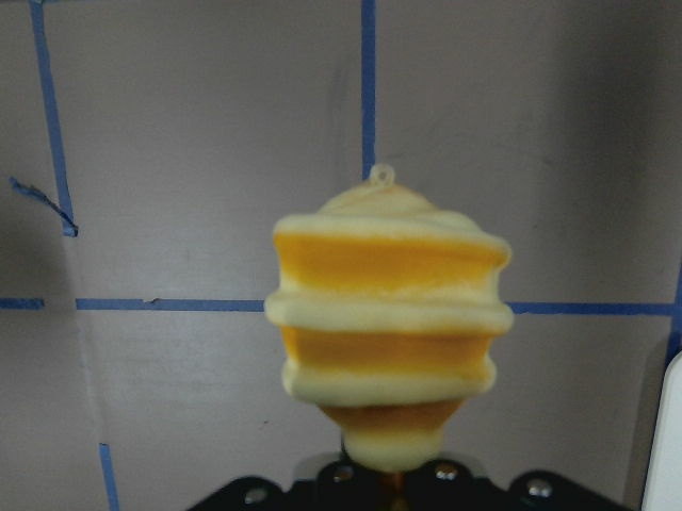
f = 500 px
Operator: What's the length of the vector from the point at 574,249 to the point at 664,187 in cm? Round it. Digits only.
Robot: 8
Operator: What's the distance to the point at 574,249 from the camera position in cm? Round it. Digits only.
Robot: 38
Operator: How far away does the point at 12,267 sit from the point where this was shot in cm? Round it. Digits only.
Robot: 42
Operator: 28 cm: is the point at 297,414 farther than that from the camera? Write 1 for yes and 0 for no.
Robot: 1
Operator: depth check: the point at 640,84 vs the point at 455,297, which is farther
Robot: point at 640,84
Operator: what is distance of the point at 664,187 to the camera
Give it in cm. Round it. Digits only.
Robot: 36
Operator: The point at 297,414 to the point at 640,84, how far in cm? Round it. Digits only.
Robot: 37
